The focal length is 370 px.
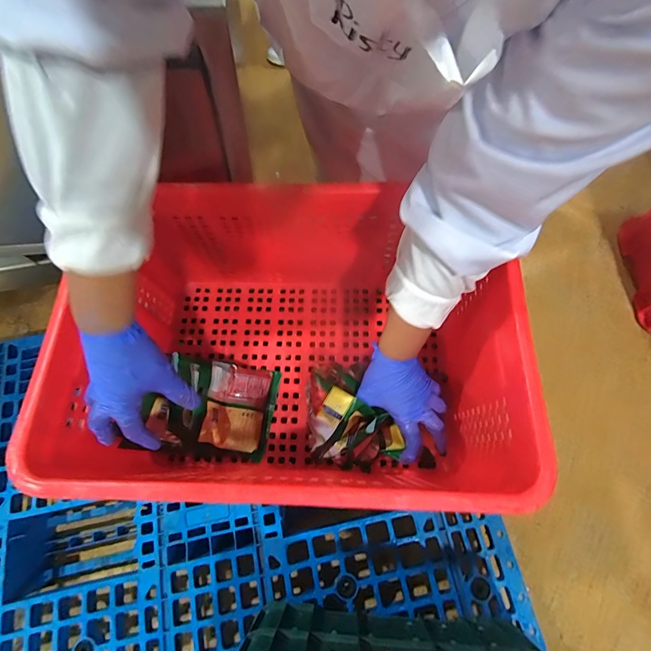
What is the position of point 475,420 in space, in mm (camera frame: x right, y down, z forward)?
(198, 124, 493)

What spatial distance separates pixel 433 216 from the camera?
0.328m

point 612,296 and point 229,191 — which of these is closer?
point 229,191

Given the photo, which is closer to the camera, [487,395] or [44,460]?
[44,460]

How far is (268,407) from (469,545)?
536mm

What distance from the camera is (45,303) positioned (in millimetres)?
1137

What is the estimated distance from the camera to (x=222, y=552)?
0.769m

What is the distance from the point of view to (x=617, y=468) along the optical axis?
0.951 m

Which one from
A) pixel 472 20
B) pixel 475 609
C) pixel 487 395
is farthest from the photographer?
pixel 475 609

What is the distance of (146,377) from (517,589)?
0.807 metres

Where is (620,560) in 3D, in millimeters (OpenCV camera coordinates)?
(673, 535, 861)

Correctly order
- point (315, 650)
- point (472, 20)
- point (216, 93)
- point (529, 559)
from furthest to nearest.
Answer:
point (529, 559)
point (315, 650)
point (216, 93)
point (472, 20)

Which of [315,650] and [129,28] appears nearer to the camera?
[129,28]

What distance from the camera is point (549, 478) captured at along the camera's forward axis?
332 mm

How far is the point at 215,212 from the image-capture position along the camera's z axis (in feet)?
1.608

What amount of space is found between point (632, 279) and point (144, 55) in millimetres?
1309

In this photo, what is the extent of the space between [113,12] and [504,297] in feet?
1.317

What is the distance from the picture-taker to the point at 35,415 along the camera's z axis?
37.3cm

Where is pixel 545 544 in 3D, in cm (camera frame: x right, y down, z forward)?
(52.3, 51.9, 89.6)

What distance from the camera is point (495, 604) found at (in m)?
0.722

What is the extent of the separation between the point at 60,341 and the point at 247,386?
0.853ft

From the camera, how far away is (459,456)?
1.800ft

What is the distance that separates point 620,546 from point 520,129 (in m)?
1.063
